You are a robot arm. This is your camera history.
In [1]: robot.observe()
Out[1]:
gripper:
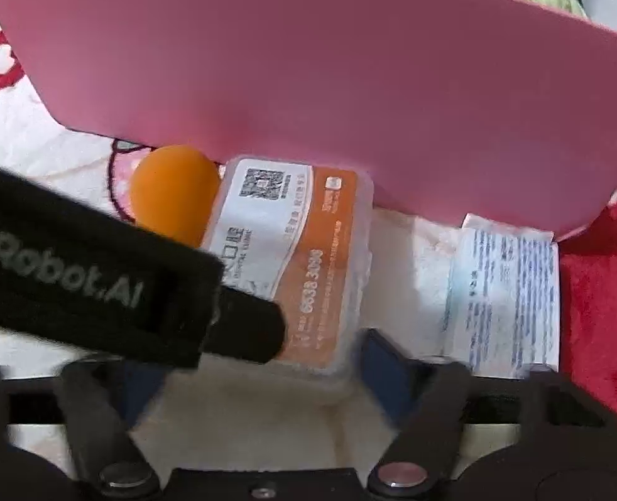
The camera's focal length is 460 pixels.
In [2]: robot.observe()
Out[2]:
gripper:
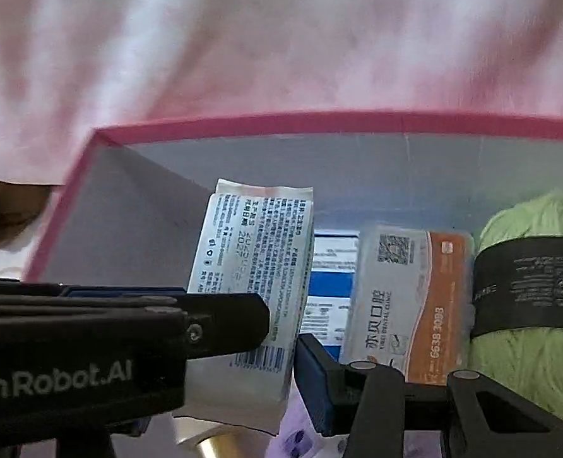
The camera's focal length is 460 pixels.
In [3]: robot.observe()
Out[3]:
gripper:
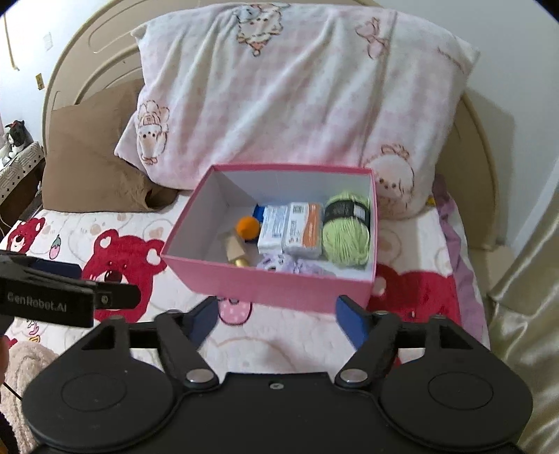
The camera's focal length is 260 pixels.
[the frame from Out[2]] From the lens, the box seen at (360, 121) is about 0.21 meters away.
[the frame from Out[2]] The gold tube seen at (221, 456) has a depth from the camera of 0.22 meters.
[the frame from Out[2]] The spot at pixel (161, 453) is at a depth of 0.25 meters.
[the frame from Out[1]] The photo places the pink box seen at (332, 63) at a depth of 0.15 meters.
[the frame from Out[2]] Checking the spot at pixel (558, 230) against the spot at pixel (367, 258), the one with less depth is the spot at pixel (558, 230).
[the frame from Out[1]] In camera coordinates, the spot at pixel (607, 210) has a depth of 0.19 meters.
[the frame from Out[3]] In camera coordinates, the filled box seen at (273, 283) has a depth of 0.32 meters.
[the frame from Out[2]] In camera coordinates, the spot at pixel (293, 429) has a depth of 0.21 meters.
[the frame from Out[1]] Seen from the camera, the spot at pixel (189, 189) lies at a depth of 0.18 meters.
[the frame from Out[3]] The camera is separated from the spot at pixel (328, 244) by 0.38 meters.
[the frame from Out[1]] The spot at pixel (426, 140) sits 0.16 meters from the camera.
